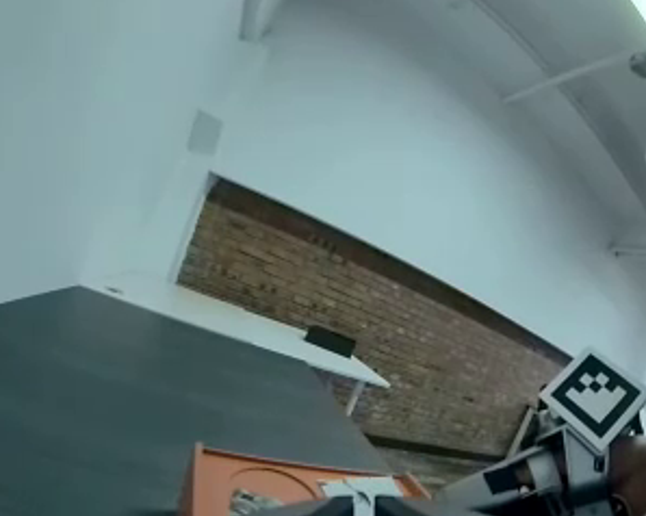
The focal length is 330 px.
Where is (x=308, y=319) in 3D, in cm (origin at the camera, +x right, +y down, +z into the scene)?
(-9.1, 37.5, 200.1)

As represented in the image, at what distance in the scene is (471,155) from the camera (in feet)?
7.155

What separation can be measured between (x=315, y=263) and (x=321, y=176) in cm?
50.6

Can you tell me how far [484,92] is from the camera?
2.209m

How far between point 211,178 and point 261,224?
0.373m

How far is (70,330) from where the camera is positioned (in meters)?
0.564

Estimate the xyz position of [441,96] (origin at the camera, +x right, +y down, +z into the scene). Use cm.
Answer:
(75.8, -111.2, 211.1)

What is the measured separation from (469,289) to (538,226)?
34.44 inches

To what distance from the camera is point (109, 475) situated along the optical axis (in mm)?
252

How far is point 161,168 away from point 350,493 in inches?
57.80

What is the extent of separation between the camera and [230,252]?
74.07 inches

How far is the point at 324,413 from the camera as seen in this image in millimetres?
653

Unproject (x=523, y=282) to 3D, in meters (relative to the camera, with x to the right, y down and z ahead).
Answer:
(1.580, 0.141, 2.339)

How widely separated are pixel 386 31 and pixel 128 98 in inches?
70.77

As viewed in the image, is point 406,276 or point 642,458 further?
point 406,276

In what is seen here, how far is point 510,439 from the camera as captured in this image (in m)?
2.529

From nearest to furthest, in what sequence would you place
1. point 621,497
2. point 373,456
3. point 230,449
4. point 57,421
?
1. point 621,497
2. point 57,421
3. point 230,449
4. point 373,456

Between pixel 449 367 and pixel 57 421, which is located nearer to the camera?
pixel 57 421

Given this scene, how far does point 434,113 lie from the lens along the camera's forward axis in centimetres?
209.8

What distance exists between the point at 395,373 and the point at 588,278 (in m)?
2.188

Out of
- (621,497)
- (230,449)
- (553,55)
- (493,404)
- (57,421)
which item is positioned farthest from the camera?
(493,404)

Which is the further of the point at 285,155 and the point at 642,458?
the point at 285,155

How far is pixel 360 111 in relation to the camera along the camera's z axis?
196.1 centimetres
